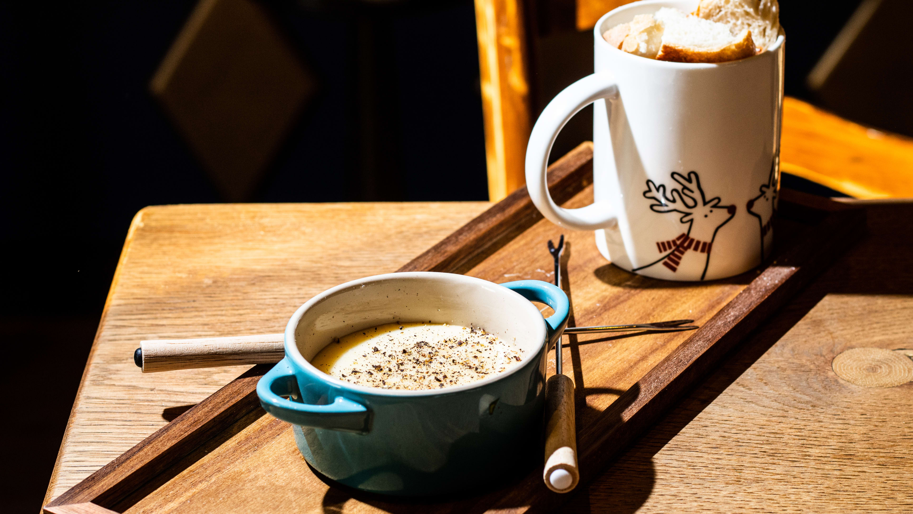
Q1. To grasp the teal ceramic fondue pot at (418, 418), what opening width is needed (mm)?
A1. 108 mm

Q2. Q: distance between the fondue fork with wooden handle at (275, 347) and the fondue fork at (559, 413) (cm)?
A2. 13.8 cm

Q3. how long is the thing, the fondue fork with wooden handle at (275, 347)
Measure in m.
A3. 0.246 m

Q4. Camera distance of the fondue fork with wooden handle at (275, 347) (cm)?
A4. 57.9 cm

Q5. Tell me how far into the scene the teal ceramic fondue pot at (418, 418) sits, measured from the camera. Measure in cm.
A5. 48.6 cm

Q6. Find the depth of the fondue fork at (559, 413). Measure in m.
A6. 0.519 m

